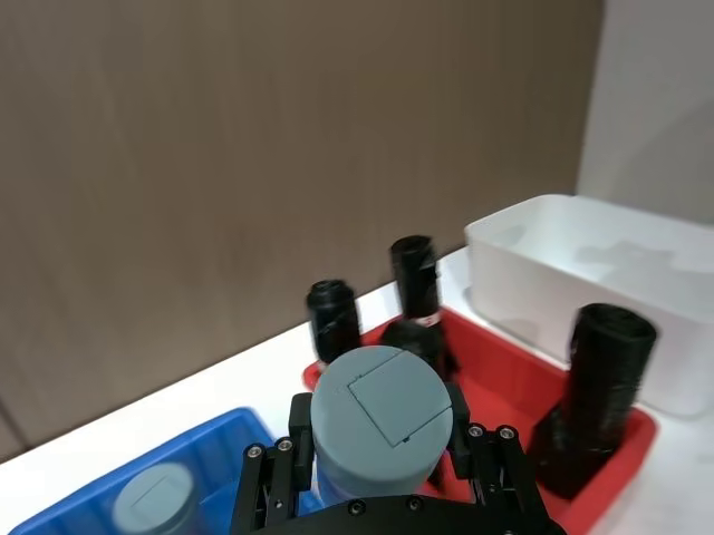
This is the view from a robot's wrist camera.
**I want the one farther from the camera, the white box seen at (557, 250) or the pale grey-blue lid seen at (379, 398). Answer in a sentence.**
It would be the white box.

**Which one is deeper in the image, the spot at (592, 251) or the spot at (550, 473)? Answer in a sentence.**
The spot at (592, 251) is deeper.

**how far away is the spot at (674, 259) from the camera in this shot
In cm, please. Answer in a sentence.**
It's 53.2 centimetres away.

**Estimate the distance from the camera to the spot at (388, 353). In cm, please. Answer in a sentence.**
It's about 16.6 centimetres away.

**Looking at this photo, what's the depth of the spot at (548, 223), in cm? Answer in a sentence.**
The camera is 63.8 centimetres from the spot at (548, 223).

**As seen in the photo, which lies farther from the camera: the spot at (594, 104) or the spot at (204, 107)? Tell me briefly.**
The spot at (594, 104), by depth.

